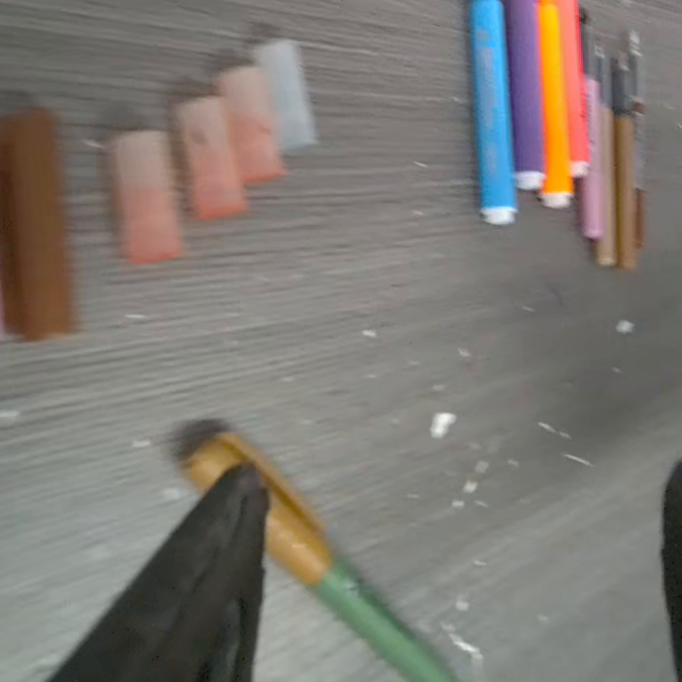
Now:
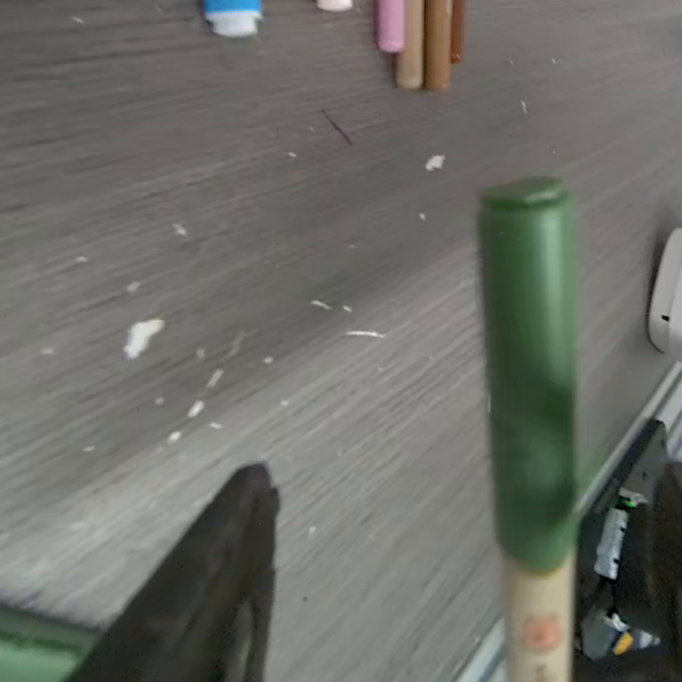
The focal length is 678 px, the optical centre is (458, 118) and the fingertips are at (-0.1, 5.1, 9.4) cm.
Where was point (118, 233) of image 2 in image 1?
[431, 349]
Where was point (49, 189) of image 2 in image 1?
[400, 315]
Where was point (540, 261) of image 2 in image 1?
out of view
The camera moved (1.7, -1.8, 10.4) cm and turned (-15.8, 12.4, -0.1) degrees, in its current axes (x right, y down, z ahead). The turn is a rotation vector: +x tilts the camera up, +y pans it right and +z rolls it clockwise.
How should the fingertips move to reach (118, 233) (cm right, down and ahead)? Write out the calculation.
Match in image 1: (431, 349)
Lens distortion: small
Without the rotation = (431, 349) rotated by (15.8, -12.4, 0.1) degrees = (285, 157)
Disparity in x = 285 - 118 = 167 px
Pixels from centre = 285 - 458 = -173 px
Depth = (focal length * move right - pixels from centre * move ahead) / disparity = (678 * 1.7 - (-173) * 10.4) / 167 = (1152.6 - (-1799.2)) / 167 = 2951.8 / 167 = 17.7 cm
Right of the camera ~ -8.9 cm
Down from the camera ~ 2.8 cm
From the fingertips = (right, down, depth) - fingertips = (-8.9, 2.8, 17.7) - (-0.1, 5.1, 9.4) = (-8.8, -2.3, 8.3) cm
Would closing now pinch that exact spot? no
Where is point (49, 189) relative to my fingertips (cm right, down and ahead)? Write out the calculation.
Match in image 1: (400, 315)
Lens distortion: small
Without the rotation = (400, 315) rotated by (15.8, -12.4, 0.1) degrees = (251, 126)
Disparity in x = 251 - 49 = 202 px
Pixels from centre = 251 - 458 = -207 px
Depth = (focal length * move right - pixels from centre * move ahead) / disparity = (678 * 1.7 - (-207) * 10.4) / 202 = (1152.6 - (-2152.8)) / 202 = 3305.4 / 202 = 16.4 cm
Right of the camera = (x - centre x) * depth / focal length = (49 - 458) * 16.4 / 678 = -9.9 cm
Down from the camera = (y - centre y) * depth / focal length = (189 - 118) * 16.4 / 678 = 1.7 cm
From the fingertips = (right, down, depth) - fingertips = (-9.9, 1.7, 16.4) - (-0.1, 5.1, 9.4) = (-9.8, -3.4, 7.0) cm
Would closing now pinch that exact spot? no
